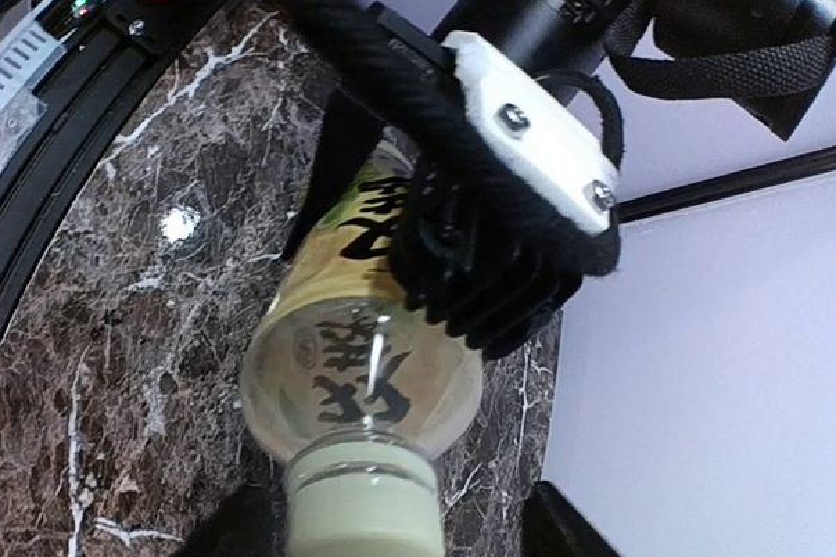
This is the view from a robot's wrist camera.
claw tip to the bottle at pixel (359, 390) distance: 2.8 centimeters
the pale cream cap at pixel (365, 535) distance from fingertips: 2.6 centimeters
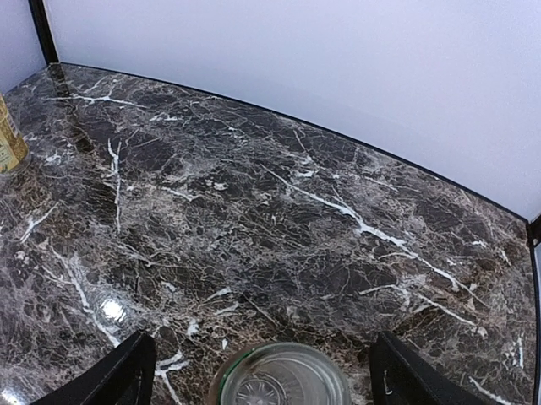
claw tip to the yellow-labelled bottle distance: 42.4 centimeters
